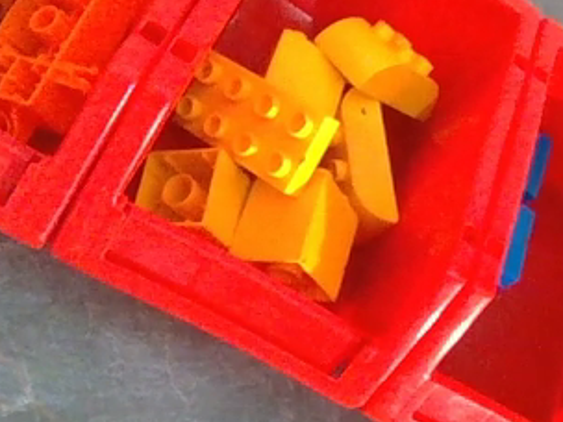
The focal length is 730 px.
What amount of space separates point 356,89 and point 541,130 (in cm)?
10.4

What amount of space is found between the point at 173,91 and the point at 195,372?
0.109m

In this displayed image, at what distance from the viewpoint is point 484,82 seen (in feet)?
0.993

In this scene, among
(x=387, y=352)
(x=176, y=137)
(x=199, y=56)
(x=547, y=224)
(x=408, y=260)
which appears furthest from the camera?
(x=547, y=224)

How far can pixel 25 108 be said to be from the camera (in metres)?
0.252

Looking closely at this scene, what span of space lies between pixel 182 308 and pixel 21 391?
58 mm

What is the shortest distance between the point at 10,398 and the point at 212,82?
131 millimetres

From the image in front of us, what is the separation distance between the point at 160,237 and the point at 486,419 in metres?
0.137

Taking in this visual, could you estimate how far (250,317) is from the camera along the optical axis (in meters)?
0.249

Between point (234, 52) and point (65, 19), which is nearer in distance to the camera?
point (65, 19)

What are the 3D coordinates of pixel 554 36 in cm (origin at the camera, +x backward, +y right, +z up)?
(-30.3, 11.7, 7.5)

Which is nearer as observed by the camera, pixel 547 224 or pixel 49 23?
pixel 49 23

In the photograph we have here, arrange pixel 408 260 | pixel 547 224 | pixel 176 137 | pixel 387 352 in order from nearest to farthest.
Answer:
pixel 387 352 → pixel 408 260 → pixel 176 137 → pixel 547 224

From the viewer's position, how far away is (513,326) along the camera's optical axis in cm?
33.7

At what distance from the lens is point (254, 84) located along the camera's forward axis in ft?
0.905

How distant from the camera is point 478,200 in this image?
25.4 cm

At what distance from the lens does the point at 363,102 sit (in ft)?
1.004

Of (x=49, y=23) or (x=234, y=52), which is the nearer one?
(x=49, y=23)

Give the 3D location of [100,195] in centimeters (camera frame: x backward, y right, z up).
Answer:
(-23.0, -5.3, 0.4)

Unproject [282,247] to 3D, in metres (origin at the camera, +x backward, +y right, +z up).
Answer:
(-0.260, 0.001, -0.013)

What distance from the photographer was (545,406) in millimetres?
328

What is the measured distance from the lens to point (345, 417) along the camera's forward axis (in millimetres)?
290

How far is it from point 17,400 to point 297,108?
135 millimetres
